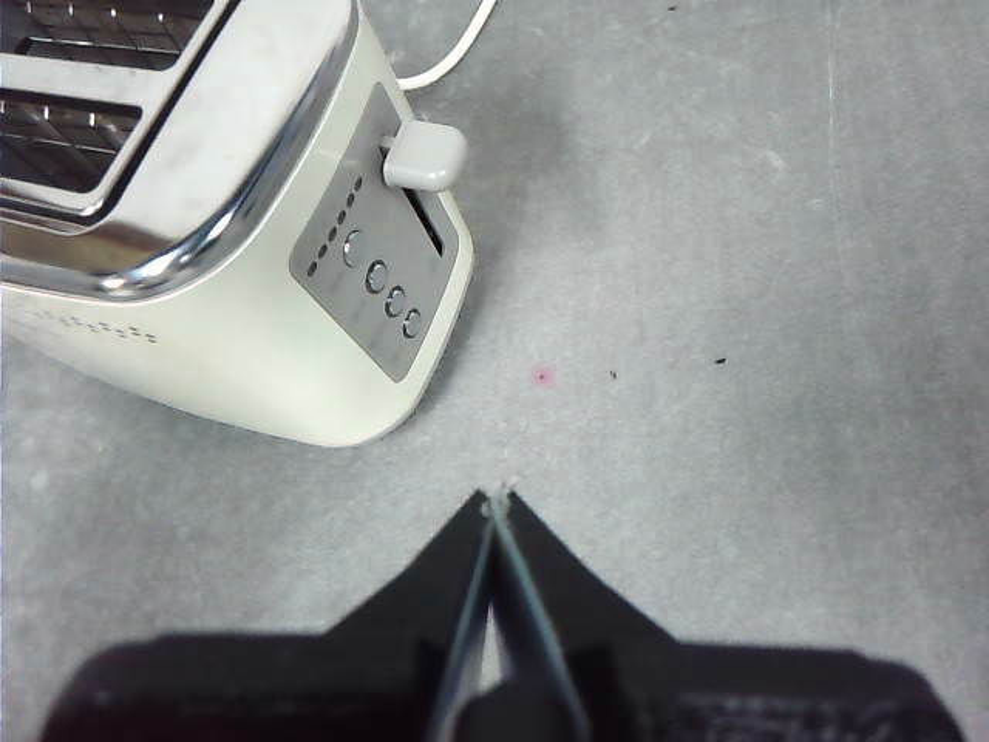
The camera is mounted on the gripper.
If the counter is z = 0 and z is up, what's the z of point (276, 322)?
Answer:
About 0.136 m.
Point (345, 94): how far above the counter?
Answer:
About 0.164 m.
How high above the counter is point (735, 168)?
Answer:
About 0.000 m.
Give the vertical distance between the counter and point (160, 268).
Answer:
About 0.177 m.
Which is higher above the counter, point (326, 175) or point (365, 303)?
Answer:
Point (326, 175).
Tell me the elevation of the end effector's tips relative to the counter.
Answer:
About 0.202 m.
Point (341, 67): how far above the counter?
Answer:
About 0.170 m.
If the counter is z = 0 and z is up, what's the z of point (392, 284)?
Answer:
About 0.092 m.
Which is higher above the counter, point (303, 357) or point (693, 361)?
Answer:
Point (303, 357).
